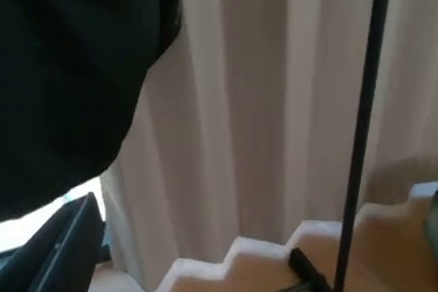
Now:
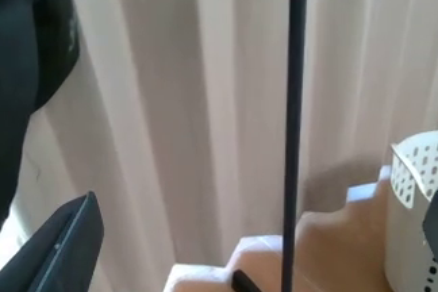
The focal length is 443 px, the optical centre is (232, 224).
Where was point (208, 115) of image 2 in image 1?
[286, 95]
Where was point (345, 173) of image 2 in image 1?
[410, 169]
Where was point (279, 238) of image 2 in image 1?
[338, 224]
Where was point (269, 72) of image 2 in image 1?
[347, 60]
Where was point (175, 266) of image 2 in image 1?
[237, 239]
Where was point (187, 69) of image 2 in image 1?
[271, 50]
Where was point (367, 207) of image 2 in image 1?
[429, 205]
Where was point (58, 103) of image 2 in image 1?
[155, 72]
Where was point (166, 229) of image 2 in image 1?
[234, 201]
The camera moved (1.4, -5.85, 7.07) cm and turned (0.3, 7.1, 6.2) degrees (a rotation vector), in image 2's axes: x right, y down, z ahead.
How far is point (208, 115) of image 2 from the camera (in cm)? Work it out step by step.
In image 1: (286, 95)
Lens distortion: small
With the camera's turn undone = (286, 95) rotated by (-0.3, -7.1, -6.2) degrees = (217, 96)
Shift in y = 96 − 115 = -19 px
Pixels from centre = 96 − 224 = -128 px
Depth = (focal length × move down − pixels from centre × move ahead) / shift = (443 × (-5.85) − (-128) × 7.07) / (-19) = (-2591.55 − (-904.96)) / (-19) = -1686.59 / (-19) = 88.8 cm
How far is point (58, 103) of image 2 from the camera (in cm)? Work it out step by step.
In image 1: (155, 72)
Lens distortion: small
With the camera's turn undone = (155, 72) rotated by (-0.3, -7.1, -6.2) degrees = (81, 82)
Shift in x = 81 − 58 = 23 px
Pixels from centre = 81 − 232 = -151 px
Depth = (focal length × move right − pixels from centre × move ahead) / shift = (443 × 1.4 − (-151) × 7.07) / 23 = (620.2 − (-1067.57)) / 23 = 1687.77 / 23 = 73.4 cm
